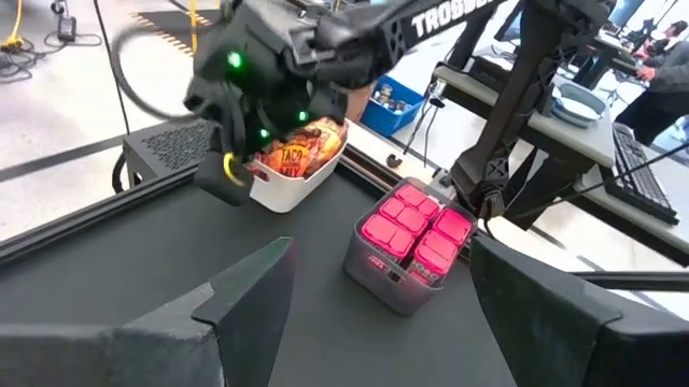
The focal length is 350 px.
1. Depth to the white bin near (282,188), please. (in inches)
The camera is 19.9 inches from the white bin near (282,188).
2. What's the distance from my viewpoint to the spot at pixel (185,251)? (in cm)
Roughly 45.3 centimeters from the viewpoint.
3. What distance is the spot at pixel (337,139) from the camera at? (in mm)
Estimated at 589 millimeters.
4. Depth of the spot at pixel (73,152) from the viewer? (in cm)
158.7 centimeters.
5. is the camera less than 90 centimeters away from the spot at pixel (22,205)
no
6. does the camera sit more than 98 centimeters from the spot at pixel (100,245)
no
